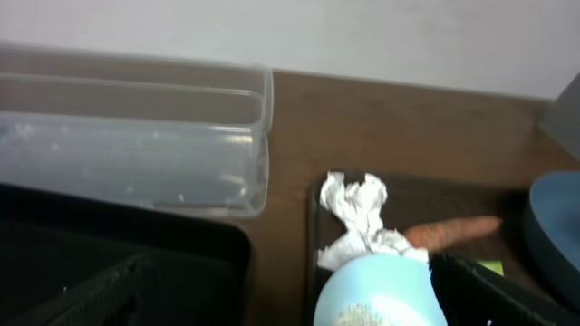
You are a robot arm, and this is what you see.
Input: How much do the fingers need to go left or right to get in line with the light-blue bowl at x=381, y=282?
A. left 6 cm
B. right 6 cm
Output: B
Input: In the eye-in-hand camera, how far vertically is the light-blue bowl at x=381, y=282 from the gripper's approach line?
A. up 9 cm
B. down 9 cm
Output: B
Input: Find the distance between the light-blue bowl at x=381, y=282 and the camera.
A. 21 cm
B. 10 cm
Output: A
